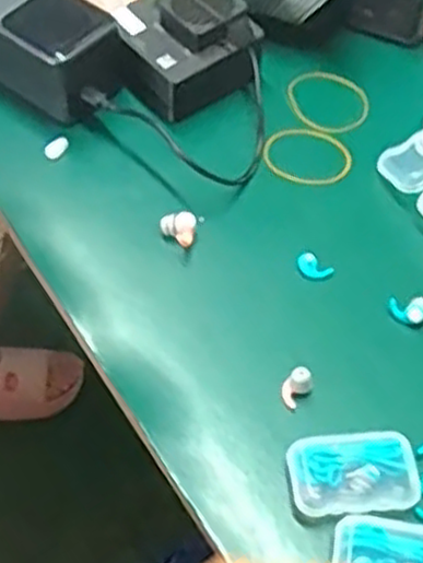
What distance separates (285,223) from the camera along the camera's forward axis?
45.8cm

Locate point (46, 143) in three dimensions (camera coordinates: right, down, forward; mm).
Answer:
(-101, -83, 485)

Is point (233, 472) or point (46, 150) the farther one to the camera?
point (46, 150)

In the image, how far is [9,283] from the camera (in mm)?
965

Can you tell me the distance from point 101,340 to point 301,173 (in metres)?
0.161

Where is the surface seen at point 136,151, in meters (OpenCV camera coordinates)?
(-0.046, -0.077, 0.485)

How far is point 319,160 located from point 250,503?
0.217 meters

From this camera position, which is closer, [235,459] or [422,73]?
[235,459]

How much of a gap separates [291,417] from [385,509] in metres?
0.063

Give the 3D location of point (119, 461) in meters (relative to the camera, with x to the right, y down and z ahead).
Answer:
(-0.137, 0.269, 1.145)

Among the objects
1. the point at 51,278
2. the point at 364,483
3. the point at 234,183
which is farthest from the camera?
the point at 234,183

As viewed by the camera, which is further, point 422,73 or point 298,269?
point 422,73

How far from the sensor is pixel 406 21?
53.0cm

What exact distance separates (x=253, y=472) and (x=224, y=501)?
21 mm

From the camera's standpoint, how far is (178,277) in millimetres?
437

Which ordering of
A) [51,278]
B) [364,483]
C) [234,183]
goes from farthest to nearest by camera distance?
[234,183] → [51,278] → [364,483]

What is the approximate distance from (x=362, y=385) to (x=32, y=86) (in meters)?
0.270

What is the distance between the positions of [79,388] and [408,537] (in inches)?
34.68

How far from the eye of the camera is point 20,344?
3.603 feet

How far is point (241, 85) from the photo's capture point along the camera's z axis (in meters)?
0.515

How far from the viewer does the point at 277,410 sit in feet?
1.264

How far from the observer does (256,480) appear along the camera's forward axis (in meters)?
0.364

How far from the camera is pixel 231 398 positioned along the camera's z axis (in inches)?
15.42
